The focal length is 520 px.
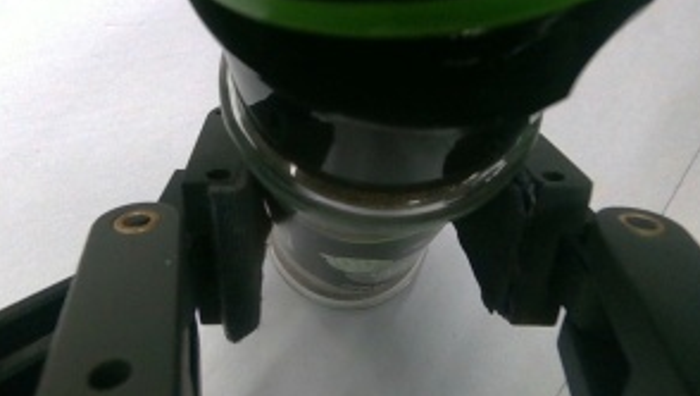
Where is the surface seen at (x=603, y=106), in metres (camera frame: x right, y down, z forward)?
(0.076, -0.028, 0.158)

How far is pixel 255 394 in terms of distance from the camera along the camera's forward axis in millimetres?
124

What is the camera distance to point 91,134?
0.475ft

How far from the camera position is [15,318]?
0.064 m

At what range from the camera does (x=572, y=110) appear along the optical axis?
0.156m

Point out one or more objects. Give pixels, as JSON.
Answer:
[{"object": "bright green band", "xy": [439, 5]}]

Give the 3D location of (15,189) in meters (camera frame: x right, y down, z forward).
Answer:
(-0.092, -0.002, 0.138)

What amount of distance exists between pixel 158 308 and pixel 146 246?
13mm

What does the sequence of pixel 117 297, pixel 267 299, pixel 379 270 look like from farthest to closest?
pixel 267 299 > pixel 379 270 > pixel 117 297

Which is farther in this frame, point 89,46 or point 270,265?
point 89,46

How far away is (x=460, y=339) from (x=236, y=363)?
56mm

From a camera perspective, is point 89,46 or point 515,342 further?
point 89,46

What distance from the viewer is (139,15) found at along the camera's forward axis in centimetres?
16.0

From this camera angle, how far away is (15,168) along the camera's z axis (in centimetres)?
14.0

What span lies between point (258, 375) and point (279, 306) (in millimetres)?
17

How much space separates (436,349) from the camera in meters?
0.130

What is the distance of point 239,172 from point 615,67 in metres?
0.136

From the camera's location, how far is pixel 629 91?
16.0cm
